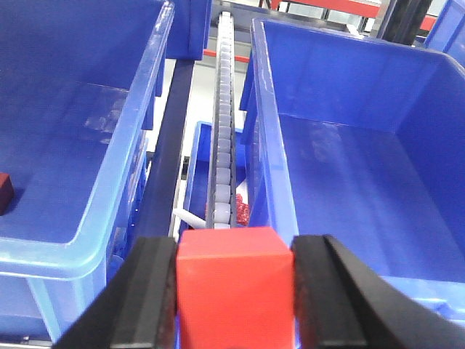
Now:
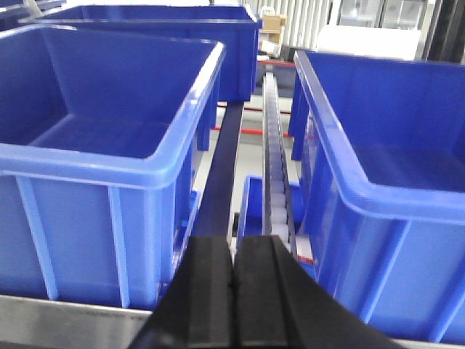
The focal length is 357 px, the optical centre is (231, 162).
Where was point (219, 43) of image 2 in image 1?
[167, 2]
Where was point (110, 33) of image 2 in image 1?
out of view
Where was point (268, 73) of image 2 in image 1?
[225, 14]
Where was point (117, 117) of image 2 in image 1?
[47, 74]
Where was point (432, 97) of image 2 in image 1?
[386, 81]
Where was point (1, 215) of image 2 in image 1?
out of view
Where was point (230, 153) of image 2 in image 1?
[177, 133]
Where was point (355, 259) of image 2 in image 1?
hidden
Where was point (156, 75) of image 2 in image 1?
[92, 31]
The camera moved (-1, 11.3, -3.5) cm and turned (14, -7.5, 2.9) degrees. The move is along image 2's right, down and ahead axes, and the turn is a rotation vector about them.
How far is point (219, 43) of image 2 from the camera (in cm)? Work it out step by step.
In image 1: (167, 2)
Lens distortion: small
Corrected for the turn = (167, 2) rotated by (-14, 7.5, -2.9) degrees = (212, 102)
Parallax in y = 102 − 43 = 59 px
Pixels from centre = 102 − 162 = -60 px
Depth = (focal length × move down − pixels from centre × move ahead) / parallax = (357 × 11.3 − (-60) × (-3.5)) / 59 = (4034.1 − 210) / 59 = 3824.1 / 59 = 64.8 cm
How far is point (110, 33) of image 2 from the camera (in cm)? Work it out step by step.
In image 1: out of view, so can't triangulate
Depth ≈ 64.9 cm
